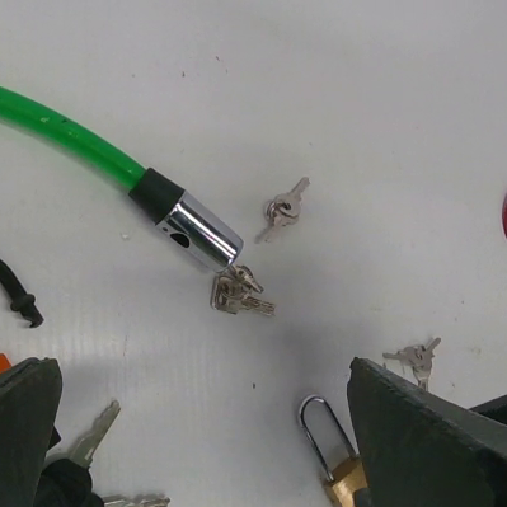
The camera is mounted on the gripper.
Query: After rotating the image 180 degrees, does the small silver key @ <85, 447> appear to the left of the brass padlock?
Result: no
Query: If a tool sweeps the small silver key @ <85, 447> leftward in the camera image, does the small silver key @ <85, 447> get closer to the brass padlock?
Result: no
